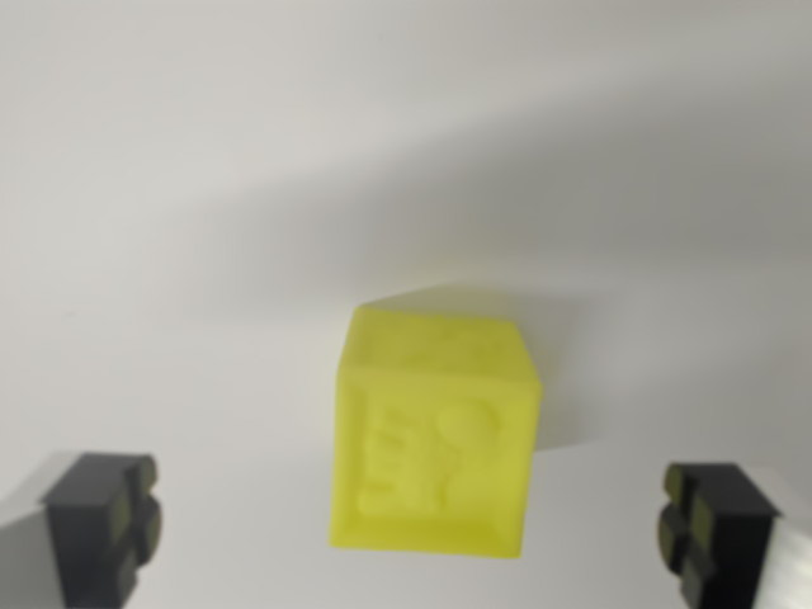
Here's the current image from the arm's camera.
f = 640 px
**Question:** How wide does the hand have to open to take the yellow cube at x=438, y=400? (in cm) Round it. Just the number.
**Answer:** 5

